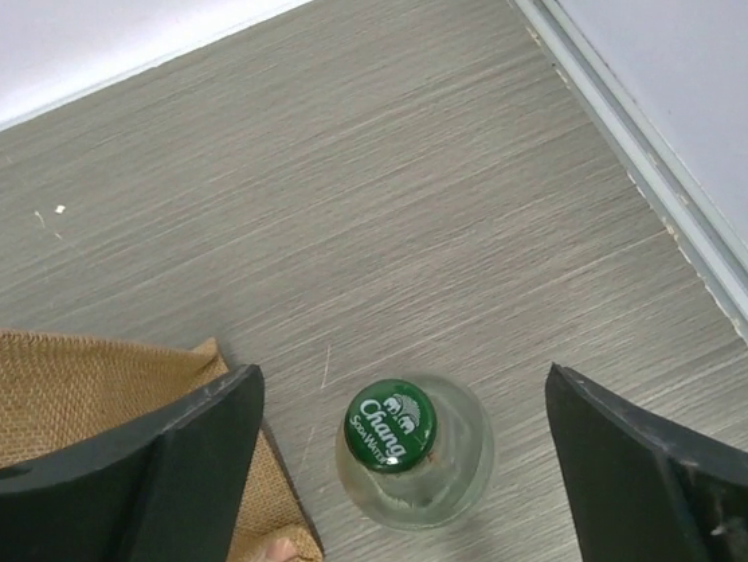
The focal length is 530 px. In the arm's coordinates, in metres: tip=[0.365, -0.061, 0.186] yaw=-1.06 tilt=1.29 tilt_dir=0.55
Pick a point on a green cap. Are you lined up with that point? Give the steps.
Green cap: pixel (392, 422)
Going straight down, the gripper lands at: (403, 379)
Error right in the picture ≈ -0.003 m
Error up in the picture ≈ -0.012 m
Picture right, in the arm's axes = (cos(yaw), sin(yaw)) = (cos(-1.06), sin(-1.06)) = (0.489, -0.872)
Picture up, in the arm's axes = (-sin(yaw), cos(yaw)) = (0.872, 0.489)
Move = error right × picture right + error up × picture up = -0.003 × (0.489, -0.872) + (-0.012) × (0.872, 0.489) = (-0.012, -0.003) m
Target = tip + move = (0.365, -0.061) + (-0.012, -0.003) = (0.353, -0.064) m
Distance to move = √((-0.012)² + (-0.003)²) = 0.012 m
Lined up (within 0.02 m)? 0.012 < 0.02, so yes
